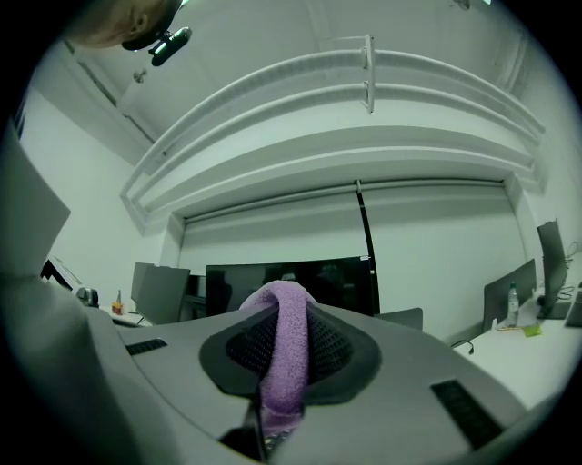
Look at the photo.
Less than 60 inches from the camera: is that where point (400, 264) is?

yes

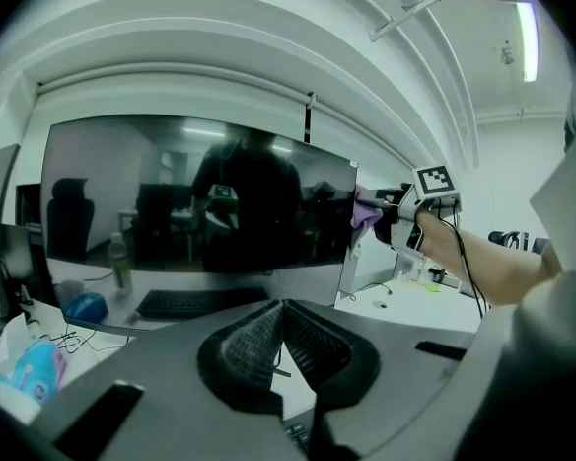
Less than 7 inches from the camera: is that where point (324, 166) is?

no

